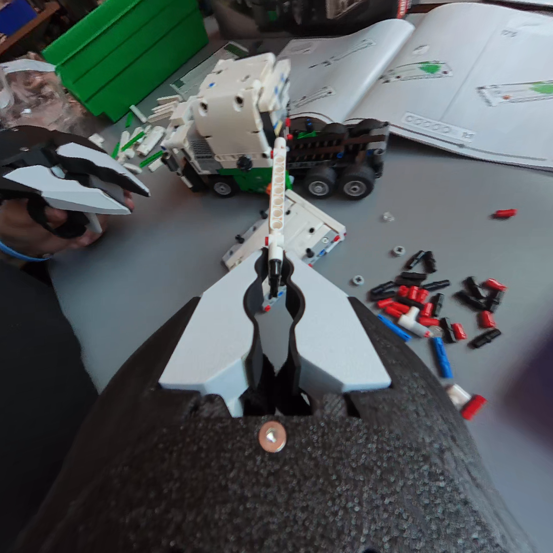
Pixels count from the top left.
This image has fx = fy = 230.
[request] How far apart are the truck at (239, 125) and pixel (407, 183) in real space, point to point?
A: 27.9 centimeters
B: 51.8 centimeters
C: 15.0 centimeters
D: 96.1 centimeters
[reply] C
[request] Quick one: the truck at (239, 125) nearer the lens than the open instruction booklet at (448, 75)?
A: No
B: Yes
[reply] B
[request] Is the flat panel at (311, 233) or the green bin at (125, 54) the nearer one?
A: the flat panel
B: the green bin
[reply] A
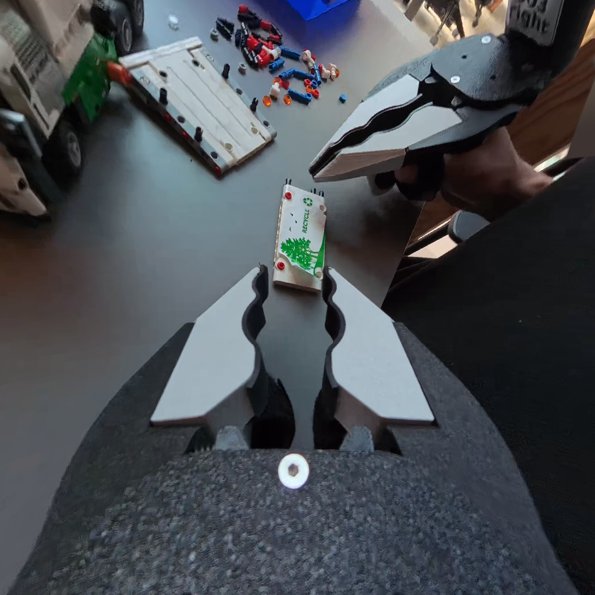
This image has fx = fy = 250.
[request] How far apart are pixel (272, 292) and the grey table at (160, 241) in real space, point to point?
A: 8.2 centimeters
B: 3.4 centimeters
C: 5.3 centimeters
[reply] A
[request] Quick one: the grey table at (160, 241) nearer the lens than pixel (427, 209)?
A: Yes
B: No
[reply] A
[request] Is pixel (170, 344) or pixel (500, 302) the nearer one?
A: pixel (500, 302)
B: pixel (170, 344)
[reply] B
